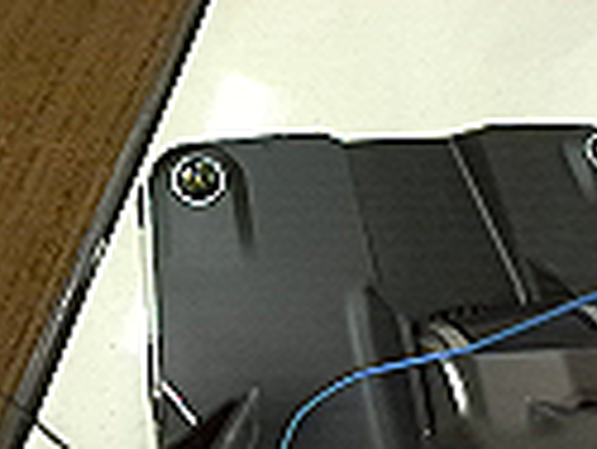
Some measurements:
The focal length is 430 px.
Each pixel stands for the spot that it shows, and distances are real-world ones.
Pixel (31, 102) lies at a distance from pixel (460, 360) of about 31.1 inches.
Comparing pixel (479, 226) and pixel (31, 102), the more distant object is pixel (31, 102).
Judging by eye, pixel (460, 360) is 13.2 inches from the camera.
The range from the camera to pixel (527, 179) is 21.2 inches.
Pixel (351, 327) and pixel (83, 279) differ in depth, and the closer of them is pixel (351, 327).
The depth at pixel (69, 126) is 29.6 inches.
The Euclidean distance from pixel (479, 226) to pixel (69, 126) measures 26.5 inches.
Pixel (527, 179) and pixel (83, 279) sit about 25.6 inches from each other.
